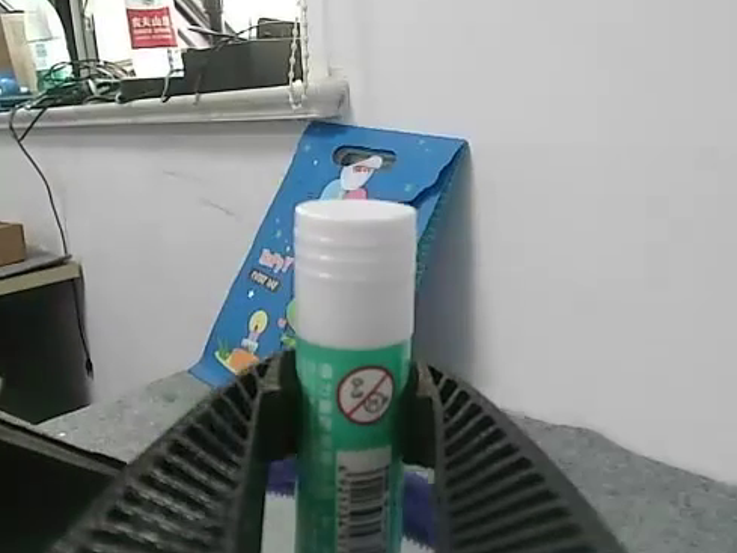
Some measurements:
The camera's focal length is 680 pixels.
Ranking pixel (190, 505) and pixel (401, 348) by distance from the camera, which comes out farther?
1. pixel (401, 348) 2. pixel (190, 505)
1. pixel (401, 348)

Looking at this photo, is pixel (672, 0) farther from the camera than pixel (344, 546)?
1. No 2. Yes
2. Yes

Report the point-to-point distance between pixel (169, 380) and pixel (21, 130).
1. 1.18 metres 2. 0.67 metres
2. 0.67 metres

depth of pixel (169, 380)
1. 0.68 metres 2. 0.36 metres
1. 0.68 metres

Find the depth of pixel (689, 320).
1. 0.44 metres 2. 1.14 metres 3. 1.85 metres 4. 0.71 metres
1. 0.44 metres

what depth is pixel (21, 130) at
1. 0.76 metres 2. 1.13 metres
2. 1.13 metres

Any idea how far pixel (672, 0) is from pixel (689, 320)?
1. 0.11 metres 2. 0.20 metres
2. 0.20 metres

What's the straight distance from pixel (344, 546) over to pixel (401, 348)?
1. 0.08 metres 2. 0.05 metres 3. 0.12 metres 4. 0.04 metres
4. 0.04 metres

